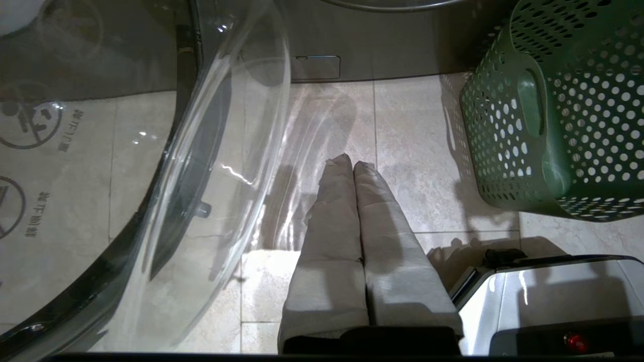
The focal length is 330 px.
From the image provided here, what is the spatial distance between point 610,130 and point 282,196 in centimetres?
69.5

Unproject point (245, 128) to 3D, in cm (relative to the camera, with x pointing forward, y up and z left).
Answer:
(82.4, 14.1, 18.9)

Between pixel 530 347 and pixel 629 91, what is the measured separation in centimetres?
49.0

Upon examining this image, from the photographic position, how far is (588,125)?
2.191 feet

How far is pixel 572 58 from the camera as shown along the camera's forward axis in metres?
0.672

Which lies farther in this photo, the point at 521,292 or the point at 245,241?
the point at 245,241

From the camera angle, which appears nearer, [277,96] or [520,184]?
[520,184]

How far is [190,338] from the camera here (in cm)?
77.0

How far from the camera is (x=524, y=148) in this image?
1.664ft

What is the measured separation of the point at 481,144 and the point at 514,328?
0.354 metres

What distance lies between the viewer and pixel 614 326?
505 mm

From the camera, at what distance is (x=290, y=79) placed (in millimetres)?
776

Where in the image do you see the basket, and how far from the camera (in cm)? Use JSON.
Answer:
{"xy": [563, 111], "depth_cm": 72.1}

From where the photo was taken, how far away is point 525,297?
50.5cm

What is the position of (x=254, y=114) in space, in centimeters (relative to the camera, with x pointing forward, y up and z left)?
(82.8, 17.6, 16.8)

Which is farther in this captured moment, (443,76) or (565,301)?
(443,76)

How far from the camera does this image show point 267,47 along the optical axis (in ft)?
2.055

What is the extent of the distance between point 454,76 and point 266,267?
660 millimetres

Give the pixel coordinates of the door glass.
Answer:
(150,175)
